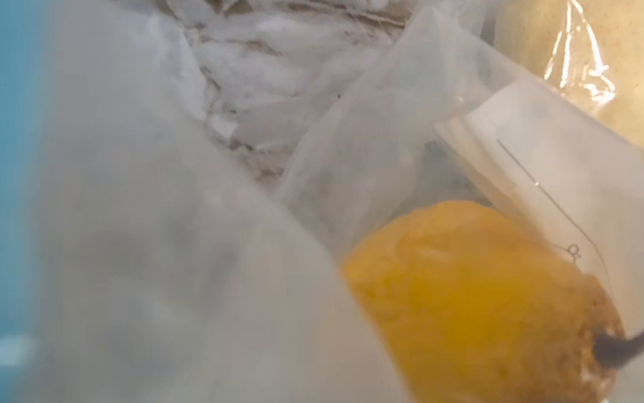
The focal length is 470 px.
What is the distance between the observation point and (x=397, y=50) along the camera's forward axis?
0.158 meters

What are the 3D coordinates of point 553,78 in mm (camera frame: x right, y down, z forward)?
(78, -39, 145)

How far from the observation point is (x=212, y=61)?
13.8 cm

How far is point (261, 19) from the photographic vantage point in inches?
5.62

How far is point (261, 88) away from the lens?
0.143 meters

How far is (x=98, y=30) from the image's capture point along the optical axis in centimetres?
13.0

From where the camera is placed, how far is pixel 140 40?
0.434ft

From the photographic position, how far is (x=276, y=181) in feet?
0.472

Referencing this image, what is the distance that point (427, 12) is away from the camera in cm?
16.2

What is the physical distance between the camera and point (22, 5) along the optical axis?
125 mm
